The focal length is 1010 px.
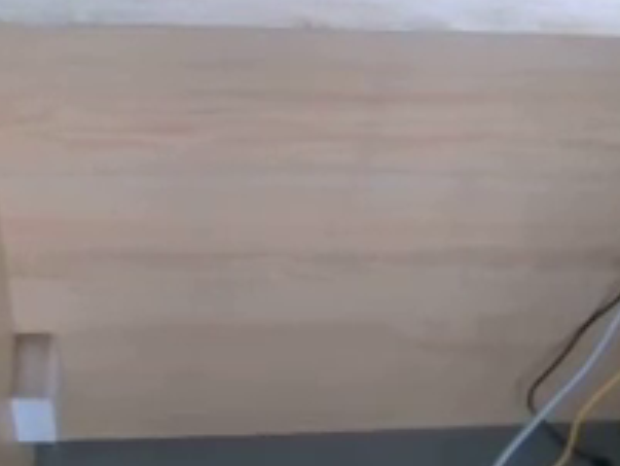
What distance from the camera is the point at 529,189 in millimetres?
967

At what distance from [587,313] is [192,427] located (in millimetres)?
458

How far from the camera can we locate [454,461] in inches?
47.50

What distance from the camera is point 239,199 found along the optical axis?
0.917 metres

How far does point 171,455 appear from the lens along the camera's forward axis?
1.169m

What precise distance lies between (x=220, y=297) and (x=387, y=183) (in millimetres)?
206

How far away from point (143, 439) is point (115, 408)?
0.233ft

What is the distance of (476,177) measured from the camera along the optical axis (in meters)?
0.944

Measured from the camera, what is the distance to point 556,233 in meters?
1.013

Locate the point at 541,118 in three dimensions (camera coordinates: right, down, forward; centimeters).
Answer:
(20.1, -9.5, 90.5)

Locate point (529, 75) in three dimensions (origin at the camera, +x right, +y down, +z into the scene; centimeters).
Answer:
(18.2, -12.7, 86.8)

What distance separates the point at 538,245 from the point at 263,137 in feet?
1.050

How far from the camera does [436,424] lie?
1.233 metres

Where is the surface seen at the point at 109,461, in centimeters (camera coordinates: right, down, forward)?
(-22.9, 26.6, 115.6)

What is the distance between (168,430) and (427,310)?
0.334 meters

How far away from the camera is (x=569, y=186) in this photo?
38.25 inches

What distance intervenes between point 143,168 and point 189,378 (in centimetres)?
31.1

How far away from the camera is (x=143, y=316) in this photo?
1015 millimetres
